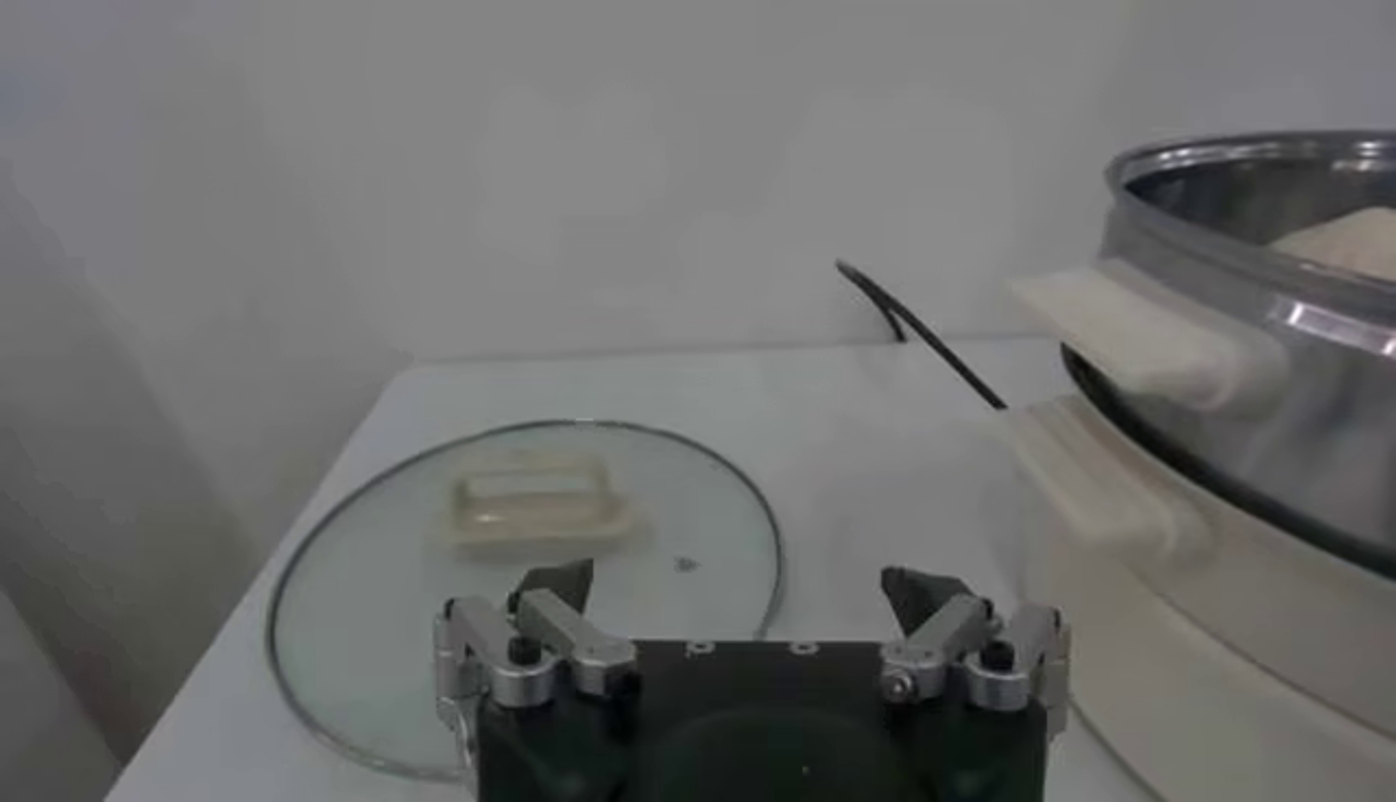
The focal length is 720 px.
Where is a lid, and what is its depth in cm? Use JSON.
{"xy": [618, 493], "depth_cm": 42.7}
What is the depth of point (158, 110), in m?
0.528
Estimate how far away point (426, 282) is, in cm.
60.4
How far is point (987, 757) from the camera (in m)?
0.132
